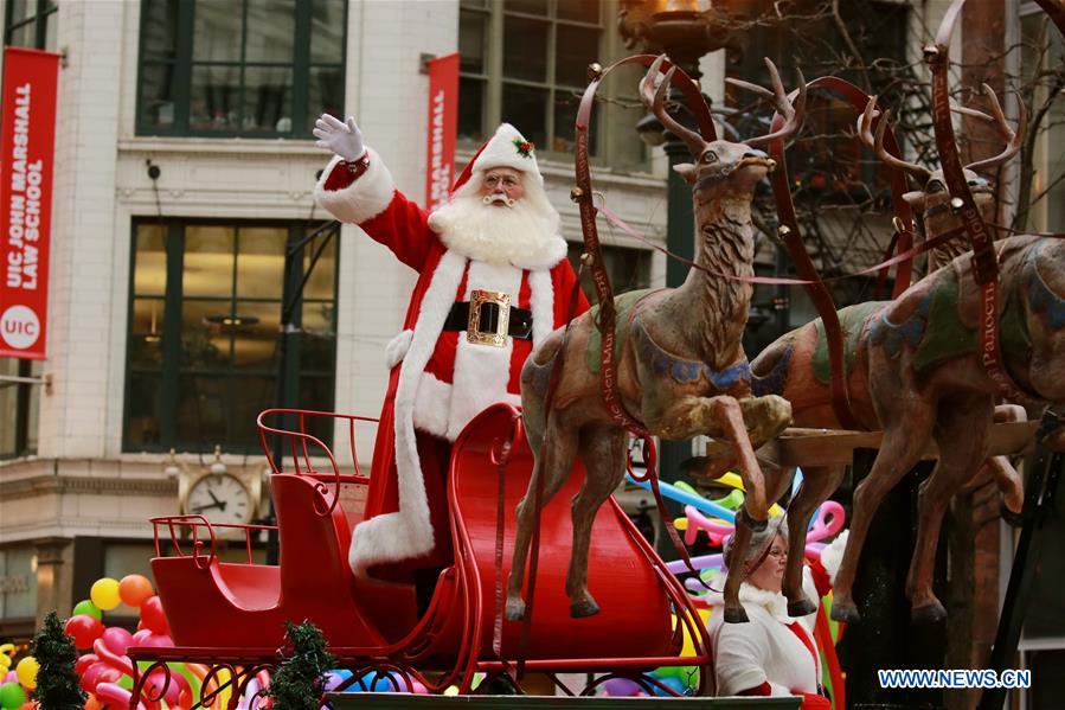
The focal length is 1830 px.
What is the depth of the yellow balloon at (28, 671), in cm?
1162.5
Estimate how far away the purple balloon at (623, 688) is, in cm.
961.7
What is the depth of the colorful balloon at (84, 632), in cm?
1225.0
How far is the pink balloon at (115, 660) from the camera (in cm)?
1142.2
